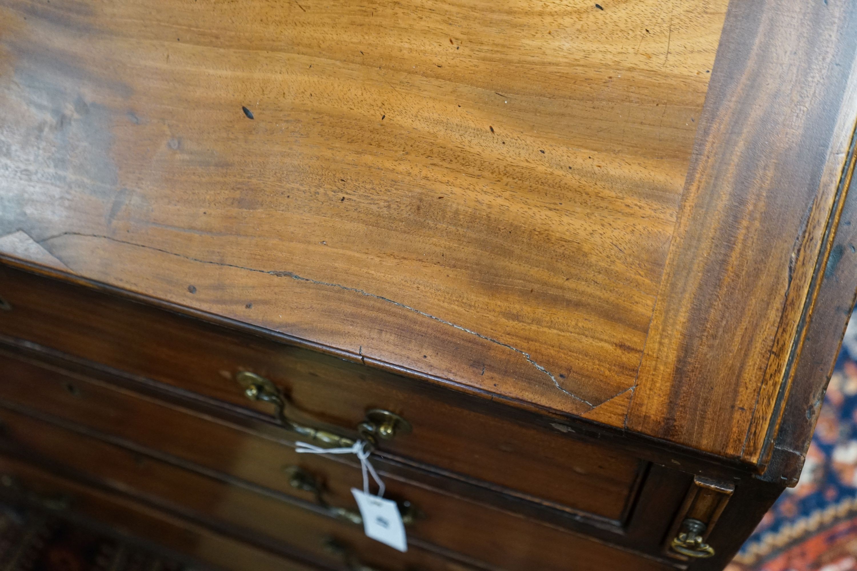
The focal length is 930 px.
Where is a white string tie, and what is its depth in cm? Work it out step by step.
Pixel: (356, 451)
Endpoints: (295, 442), (383, 482)
Size in pixels = sqrt((383 - 295)**2 + (482 - 442)**2) = 97 px
Physical size ~ 5.6 cm
Depth = focal length * physical size / size in pixels = 930 * 5.6 / 97 = 53.7 cm
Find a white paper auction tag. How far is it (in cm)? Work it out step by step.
Pixel: (381, 520)
Endpoints: (356, 488), (406, 550)
Size in pixels = sqrt((406 - 356)**2 + (550 - 488)**2) = 80 px
Physical size ~ 5.2 cm
Depth = focal length * physical size / size in pixels = 930 * 5.2 / 80 = 60.5 cm
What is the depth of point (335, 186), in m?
0.477
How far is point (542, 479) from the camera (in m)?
0.517
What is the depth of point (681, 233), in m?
0.447
